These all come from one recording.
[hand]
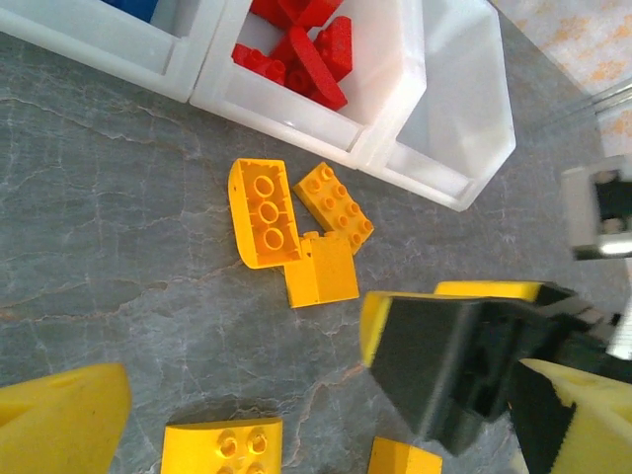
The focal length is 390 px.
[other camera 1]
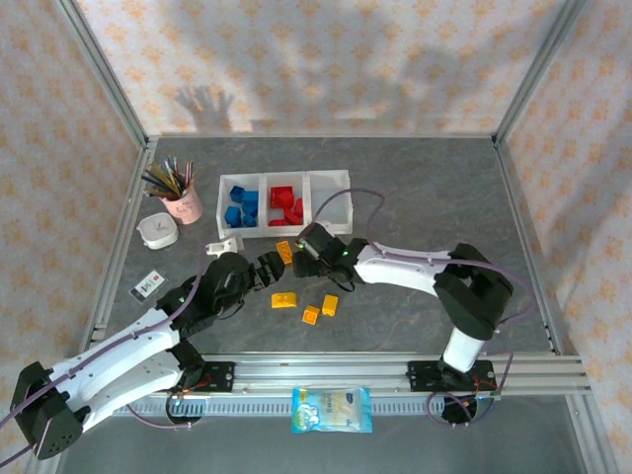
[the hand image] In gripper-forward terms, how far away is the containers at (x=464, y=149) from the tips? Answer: 0.269 m
